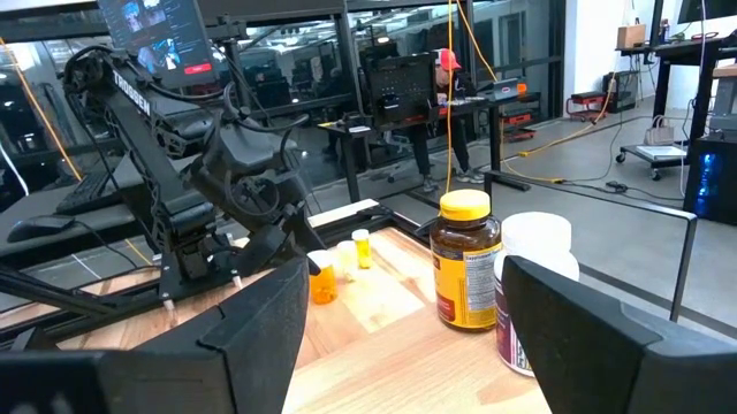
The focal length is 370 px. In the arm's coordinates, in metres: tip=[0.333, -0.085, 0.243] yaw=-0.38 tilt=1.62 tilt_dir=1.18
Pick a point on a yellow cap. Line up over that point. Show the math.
Yellow cap: pixel (464, 202)
Where the gripper would land: below the picture
Error right in the picture ≈ 0.061 m
Error up in the picture ≈ 0.235 m
Picture right, in the arm's axes = (cos(yaw), sin(yaw)) = (cos(-0.38), sin(-0.38)) = (0.929, -0.371)
Picture up, in the arm's axes = (-sin(yaw), cos(yaw)) = (0.371, 0.929)
Move = error right × picture right + error up × picture up = 0.061 × (0.929, -0.371) + 0.235 × (0.371, 0.929) = (0.144, 0.196) m
Target = tip + move = (0.333, -0.085) + (0.144, 0.196) = (0.477, 0.111) m
Length of the move = √(0.144² + 0.196²) = 0.243 m
Lined up to begin with (within 0.02 m)? 0.243 ≥ 0.02, so no
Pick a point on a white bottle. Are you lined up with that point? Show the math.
White bottle: pixel (536, 231)
Where the gripper would land: below the picture
Error right in the picture ≈ 0.101 m
Error up in the picture ≈ 0.167 m
Picture right, in the arm's axes = (cos(yaw), sin(yaw)) = (cos(-0.38), sin(-0.38)) = (0.929, -0.371)
Picture up, in the arm's axes = (-sin(yaw), cos(yaw)) = (0.371, 0.929)
Move = error right × picture right + error up × picture up = 0.101 × (0.929, -0.371) + 0.167 × (0.371, 0.929) = (0.156, 0.118) m
Target = tip + move = (0.333, -0.085) + (0.156, 0.118) = (0.489, 0.033) m
Length of the move = √(0.156² + 0.118²) = 0.196 m
Lined up (within 0.02 m)? 0.196 ≥ 0.02, so no
